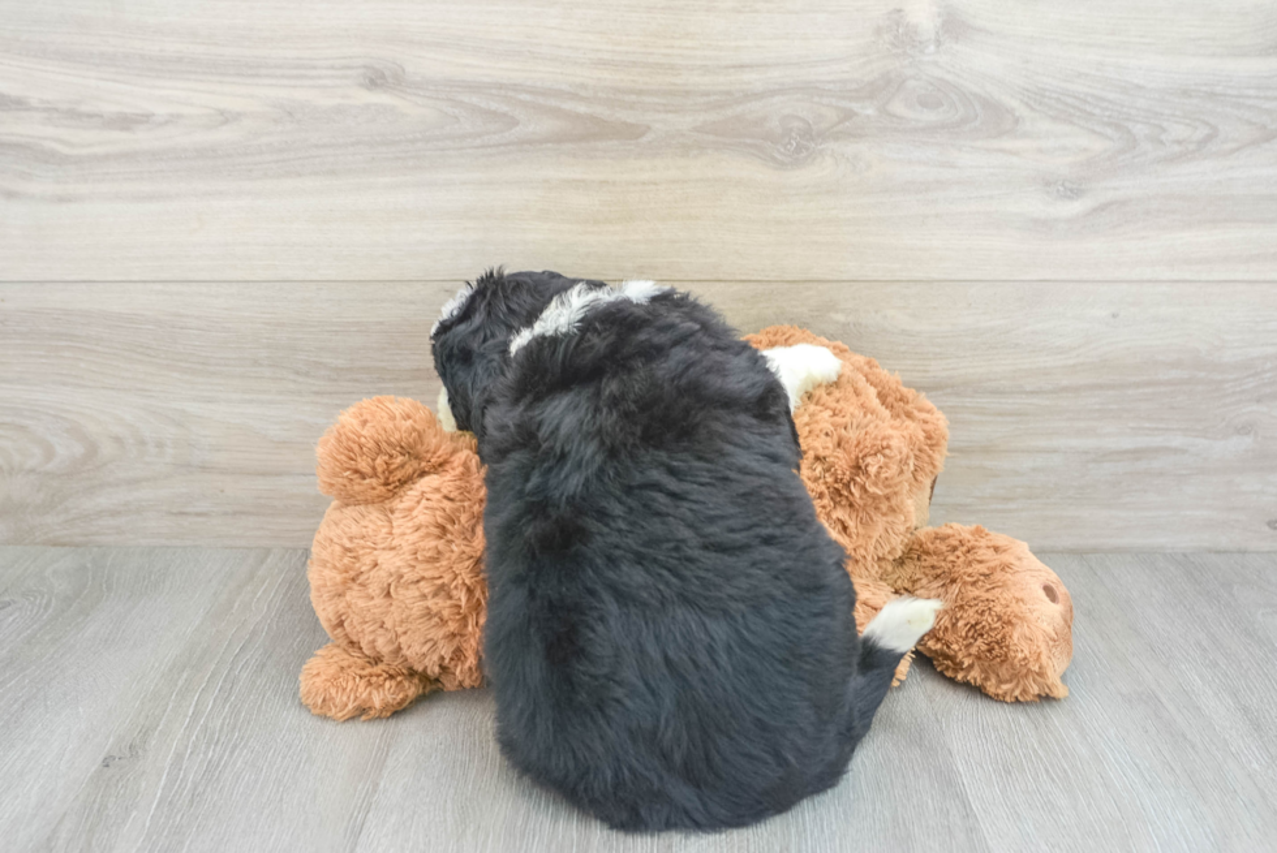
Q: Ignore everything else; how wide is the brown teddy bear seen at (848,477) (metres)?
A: I'd estimate 0.272 m.
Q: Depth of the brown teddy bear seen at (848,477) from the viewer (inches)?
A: Estimated at 27.3 in.
